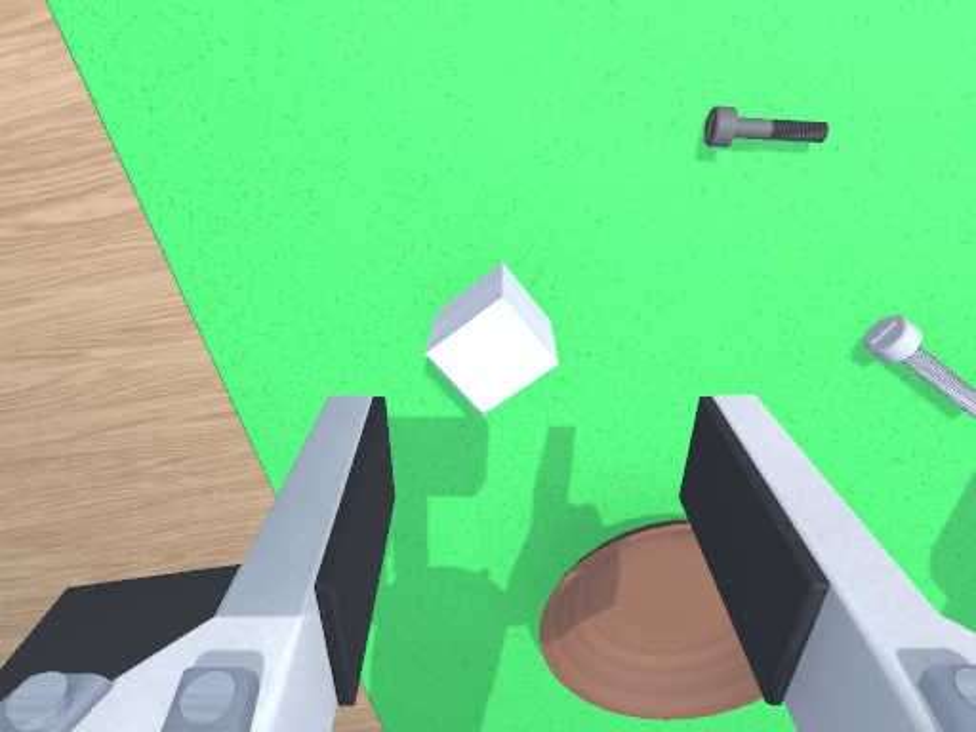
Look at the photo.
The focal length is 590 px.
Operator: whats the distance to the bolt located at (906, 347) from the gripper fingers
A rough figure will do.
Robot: 162 mm.
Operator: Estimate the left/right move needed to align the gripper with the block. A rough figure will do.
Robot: Left: 8 mm.
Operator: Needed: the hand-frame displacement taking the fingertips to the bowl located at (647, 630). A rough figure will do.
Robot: Right: 67 mm, down: 183 mm, forward: 98 mm.
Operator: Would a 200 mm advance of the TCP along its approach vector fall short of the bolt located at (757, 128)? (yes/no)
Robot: No.
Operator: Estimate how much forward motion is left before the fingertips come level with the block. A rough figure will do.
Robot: 72 mm.
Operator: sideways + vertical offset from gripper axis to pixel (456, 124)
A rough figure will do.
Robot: Left: 19 mm, up: 42 mm.
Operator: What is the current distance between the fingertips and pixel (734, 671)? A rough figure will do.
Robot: 239 mm.
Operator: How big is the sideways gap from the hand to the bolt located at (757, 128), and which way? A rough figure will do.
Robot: Right: 71 mm.
